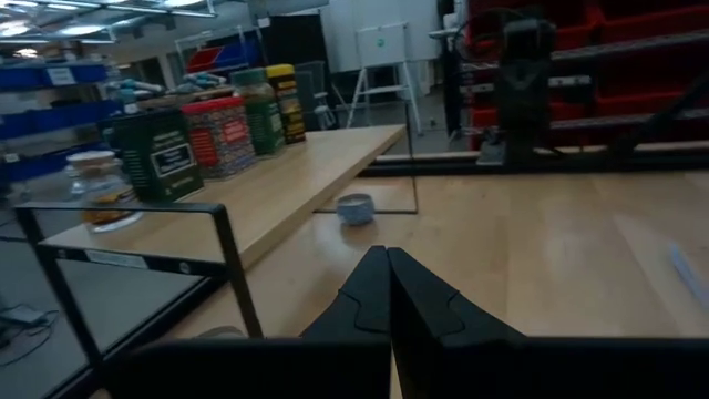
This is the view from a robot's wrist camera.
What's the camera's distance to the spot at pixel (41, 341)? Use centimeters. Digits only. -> 171.2
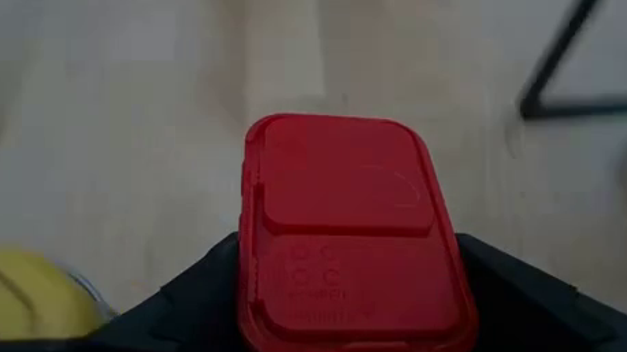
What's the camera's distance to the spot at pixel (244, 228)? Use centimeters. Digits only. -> 8.6
